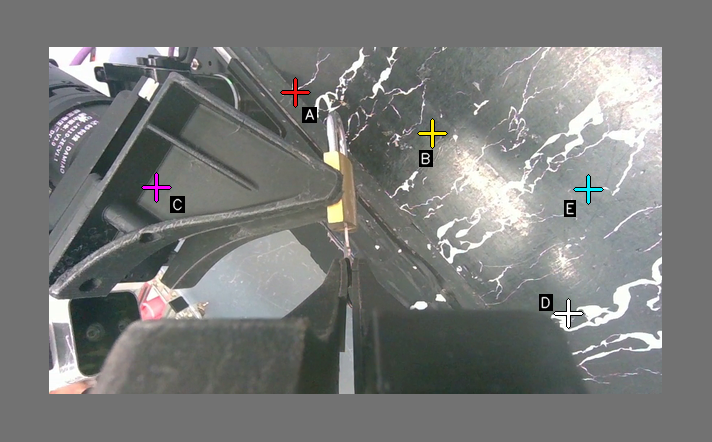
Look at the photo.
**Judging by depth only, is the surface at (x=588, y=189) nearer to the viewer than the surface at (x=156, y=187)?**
no

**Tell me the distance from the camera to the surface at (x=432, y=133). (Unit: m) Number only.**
0.317

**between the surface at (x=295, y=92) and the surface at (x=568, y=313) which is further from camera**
surface at (x=295, y=92)

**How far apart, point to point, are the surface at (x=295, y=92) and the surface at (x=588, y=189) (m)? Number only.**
0.326

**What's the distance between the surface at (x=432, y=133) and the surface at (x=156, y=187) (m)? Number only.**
0.256

